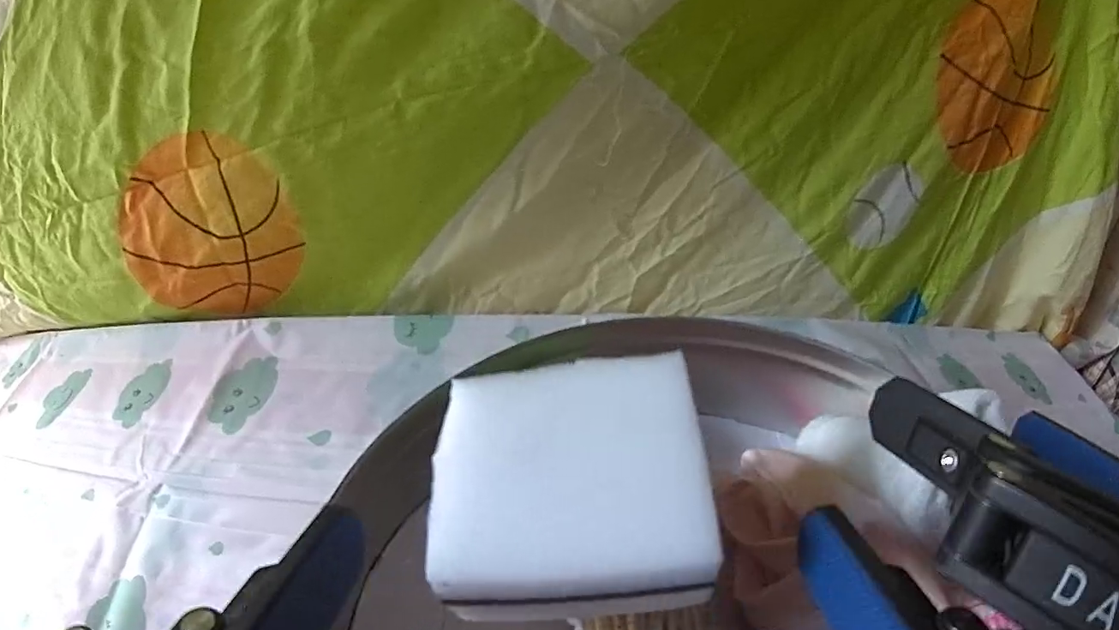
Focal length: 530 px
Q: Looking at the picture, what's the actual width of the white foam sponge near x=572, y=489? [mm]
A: Roughly 57 millimetres
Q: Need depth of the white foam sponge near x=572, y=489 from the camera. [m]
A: Roughly 0.102 metres
